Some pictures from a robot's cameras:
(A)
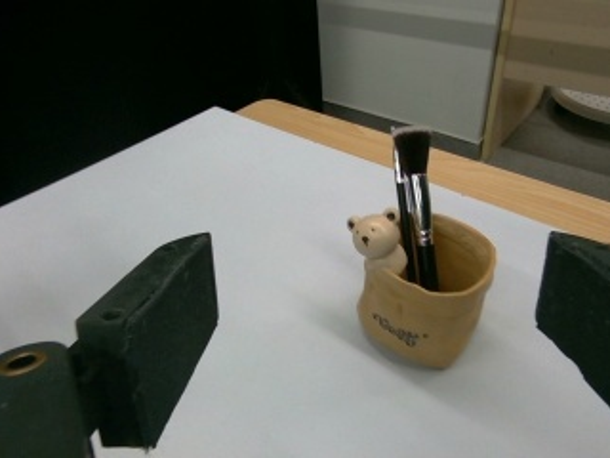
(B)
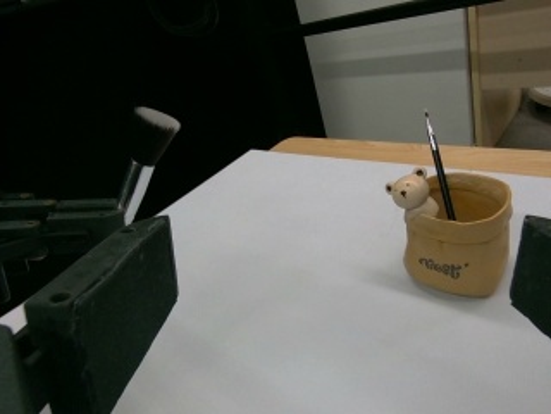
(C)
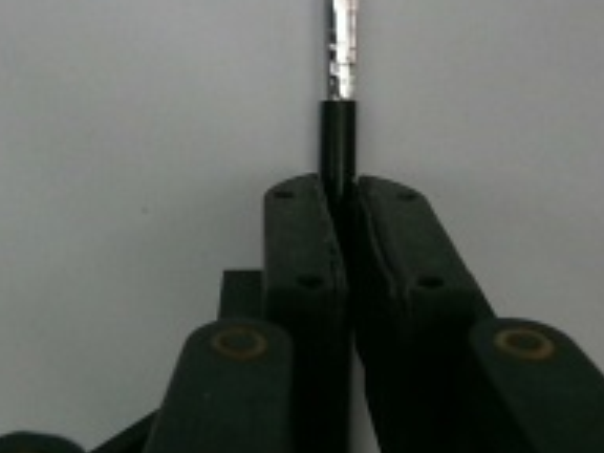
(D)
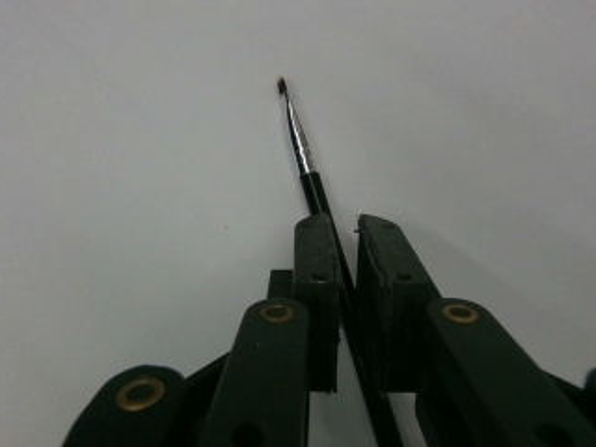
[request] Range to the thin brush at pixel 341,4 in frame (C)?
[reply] 10.6cm.
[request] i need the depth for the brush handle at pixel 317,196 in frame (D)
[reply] 11.8cm.
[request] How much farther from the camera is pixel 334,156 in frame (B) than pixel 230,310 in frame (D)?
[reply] 51.2cm.
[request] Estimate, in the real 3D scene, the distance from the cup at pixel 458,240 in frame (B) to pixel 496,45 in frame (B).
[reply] 133.5cm.
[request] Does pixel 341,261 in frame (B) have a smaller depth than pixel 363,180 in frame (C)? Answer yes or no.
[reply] No.
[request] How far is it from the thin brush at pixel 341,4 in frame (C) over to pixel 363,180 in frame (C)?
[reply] 2.9cm.
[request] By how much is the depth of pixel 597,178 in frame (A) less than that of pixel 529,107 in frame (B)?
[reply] 37.8cm.
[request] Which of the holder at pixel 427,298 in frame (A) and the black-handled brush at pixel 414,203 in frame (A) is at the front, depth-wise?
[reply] The holder.
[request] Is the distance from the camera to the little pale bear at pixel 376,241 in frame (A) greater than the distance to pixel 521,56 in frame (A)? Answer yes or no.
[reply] No.
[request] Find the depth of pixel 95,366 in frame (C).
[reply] 11.0cm.
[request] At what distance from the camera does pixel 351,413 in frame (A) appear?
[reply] 25.4cm.
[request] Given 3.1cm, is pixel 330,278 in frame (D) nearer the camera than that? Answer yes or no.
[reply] No.
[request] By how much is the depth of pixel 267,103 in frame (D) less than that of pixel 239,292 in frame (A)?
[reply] 21.2cm.
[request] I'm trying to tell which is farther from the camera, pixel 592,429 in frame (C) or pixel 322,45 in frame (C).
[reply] Pixel 322,45 in frame (C).
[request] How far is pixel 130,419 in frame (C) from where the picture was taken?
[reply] 11.1cm.
